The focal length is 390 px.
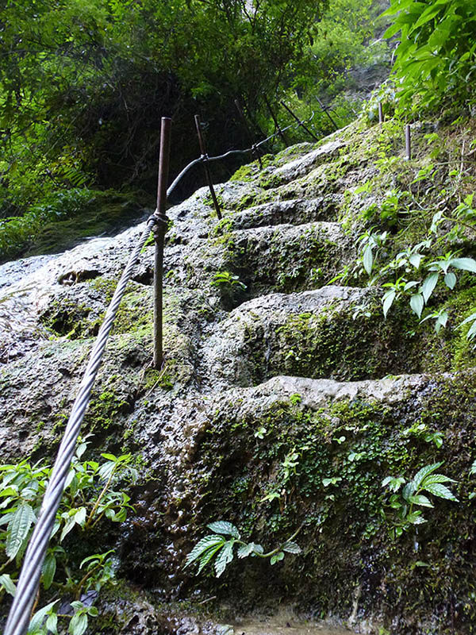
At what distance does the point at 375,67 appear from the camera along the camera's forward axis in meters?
12.8

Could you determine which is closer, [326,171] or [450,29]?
[450,29]

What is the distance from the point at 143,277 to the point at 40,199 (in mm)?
3904

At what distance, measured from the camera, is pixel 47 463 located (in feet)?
7.14

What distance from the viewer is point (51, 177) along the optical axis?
24.0 feet

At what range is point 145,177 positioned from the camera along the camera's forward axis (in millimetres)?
7668

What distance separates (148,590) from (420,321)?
204 centimetres

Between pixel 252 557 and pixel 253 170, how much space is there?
5391 millimetres

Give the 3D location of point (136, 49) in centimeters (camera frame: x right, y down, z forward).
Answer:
(-179, -471, 689)

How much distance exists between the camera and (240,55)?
273 inches

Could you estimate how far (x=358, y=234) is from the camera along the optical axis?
10.6ft

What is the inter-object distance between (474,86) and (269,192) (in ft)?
7.24

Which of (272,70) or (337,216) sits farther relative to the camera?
(272,70)

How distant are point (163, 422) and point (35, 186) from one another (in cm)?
642

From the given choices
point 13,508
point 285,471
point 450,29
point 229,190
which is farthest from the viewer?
point 229,190

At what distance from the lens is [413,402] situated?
1.91 meters

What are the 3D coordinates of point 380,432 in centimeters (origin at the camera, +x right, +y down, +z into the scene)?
(68, 55, 187)

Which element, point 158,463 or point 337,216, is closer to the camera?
point 158,463

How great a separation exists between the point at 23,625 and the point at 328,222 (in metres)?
3.57

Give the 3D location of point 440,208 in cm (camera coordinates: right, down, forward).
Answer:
(148, -80, 286)

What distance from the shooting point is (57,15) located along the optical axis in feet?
20.6

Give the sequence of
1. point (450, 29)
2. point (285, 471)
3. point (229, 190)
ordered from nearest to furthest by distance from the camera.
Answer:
point (285, 471) → point (450, 29) → point (229, 190)

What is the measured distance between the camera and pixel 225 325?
314 centimetres
